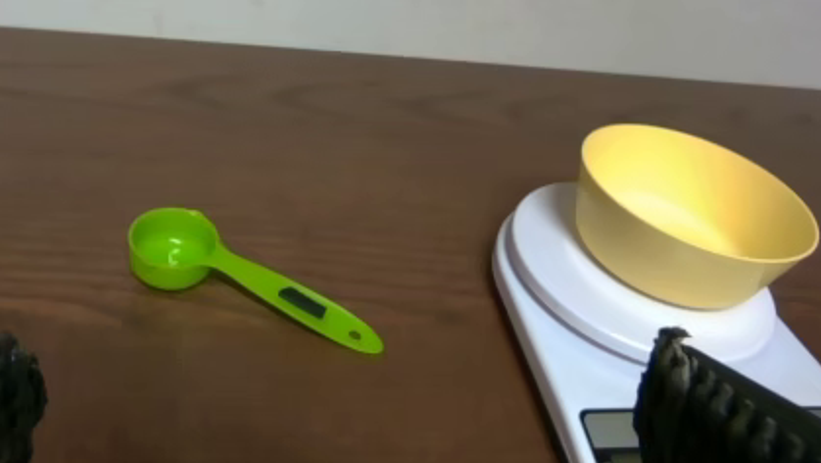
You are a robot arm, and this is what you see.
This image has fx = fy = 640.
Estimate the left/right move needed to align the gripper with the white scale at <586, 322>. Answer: 116 millimeters right.
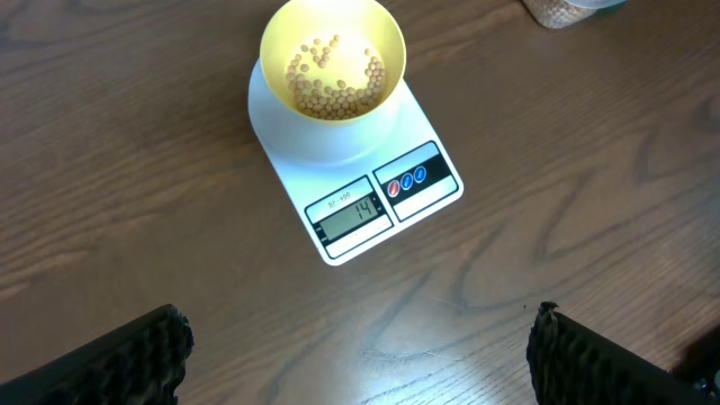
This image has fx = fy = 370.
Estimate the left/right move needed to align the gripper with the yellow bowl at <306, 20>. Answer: 50 millimeters left.
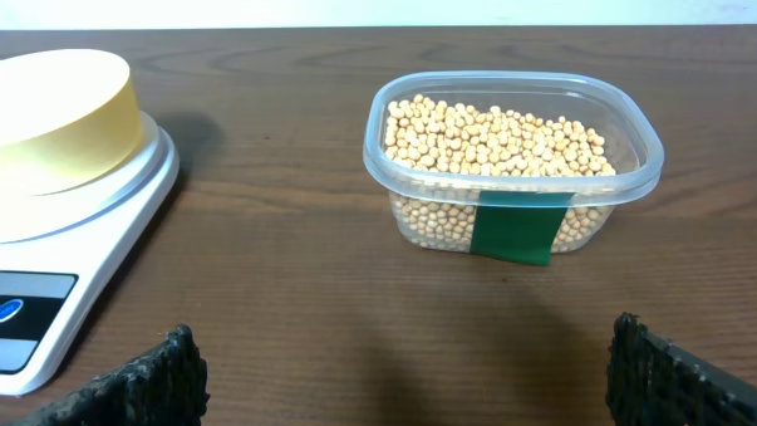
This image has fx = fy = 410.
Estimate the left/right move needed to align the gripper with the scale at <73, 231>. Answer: 199 millimeters left.
